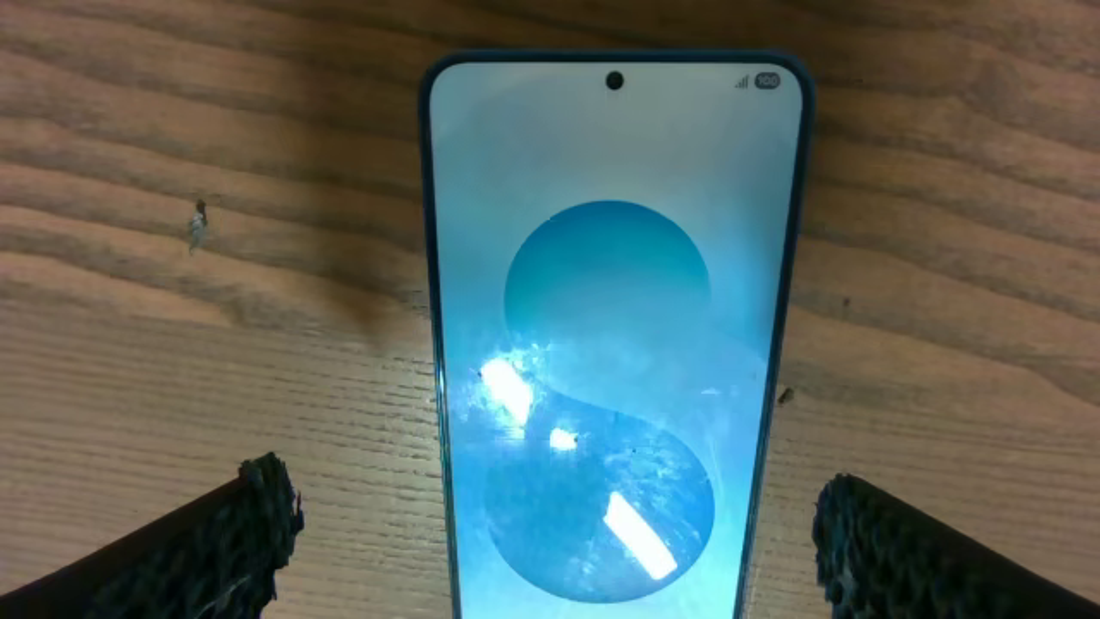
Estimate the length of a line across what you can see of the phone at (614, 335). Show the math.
Physical size ~ 7.4 cm
Opposite edges: (433, 335), (781, 335)
Size in pixels = 781 - 433 = 348 px
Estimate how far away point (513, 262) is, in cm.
11.5
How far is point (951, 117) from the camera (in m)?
0.113
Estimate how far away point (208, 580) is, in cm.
7.8
